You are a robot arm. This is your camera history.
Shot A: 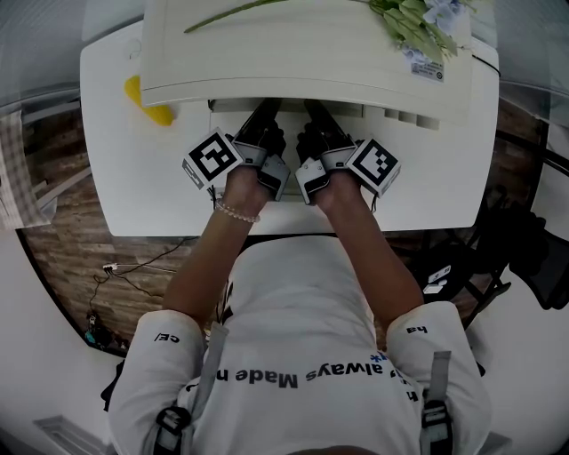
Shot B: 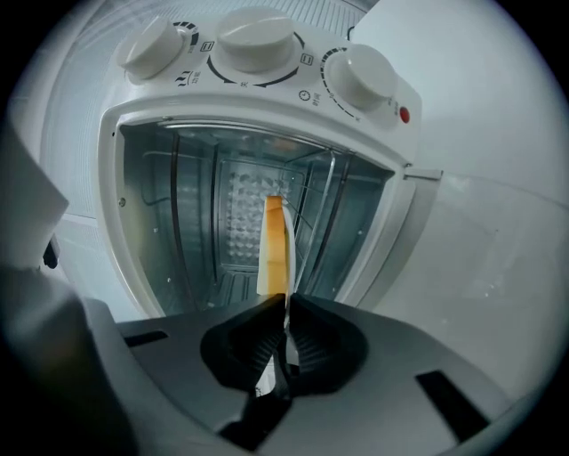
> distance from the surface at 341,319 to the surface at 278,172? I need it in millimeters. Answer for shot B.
304 millimetres
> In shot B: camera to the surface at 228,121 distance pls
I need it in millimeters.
65 millimetres
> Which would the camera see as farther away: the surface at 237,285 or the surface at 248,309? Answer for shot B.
The surface at 237,285
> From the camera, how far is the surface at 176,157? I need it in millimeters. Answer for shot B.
107 millimetres
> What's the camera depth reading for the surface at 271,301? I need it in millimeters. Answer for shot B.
87 millimetres
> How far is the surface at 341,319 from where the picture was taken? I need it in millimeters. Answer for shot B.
60 millimetres
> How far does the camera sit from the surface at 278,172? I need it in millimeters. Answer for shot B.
302 millimetres
